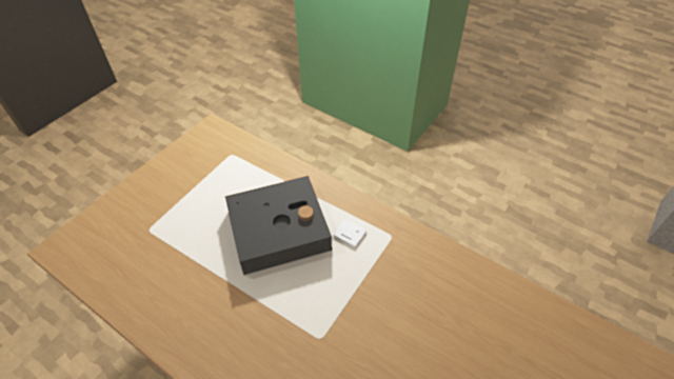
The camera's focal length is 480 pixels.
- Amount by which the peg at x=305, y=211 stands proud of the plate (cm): 1.4
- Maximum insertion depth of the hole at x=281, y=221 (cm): 1.2
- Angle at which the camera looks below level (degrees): 50
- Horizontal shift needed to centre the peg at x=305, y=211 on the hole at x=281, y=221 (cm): 5.8
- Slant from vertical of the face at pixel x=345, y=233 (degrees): 87
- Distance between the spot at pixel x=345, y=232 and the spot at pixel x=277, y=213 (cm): 16.9
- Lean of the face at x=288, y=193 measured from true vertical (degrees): 90
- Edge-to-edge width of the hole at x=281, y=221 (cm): 4.2
